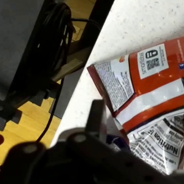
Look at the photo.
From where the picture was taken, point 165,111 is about 0.212 metres away.
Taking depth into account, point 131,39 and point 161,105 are 0.072 metres apart.
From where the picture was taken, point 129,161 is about 0.094 metres away.
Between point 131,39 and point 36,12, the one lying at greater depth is point 36,12.
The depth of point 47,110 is 1.328 metres.
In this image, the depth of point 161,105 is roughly 0.214 metres.
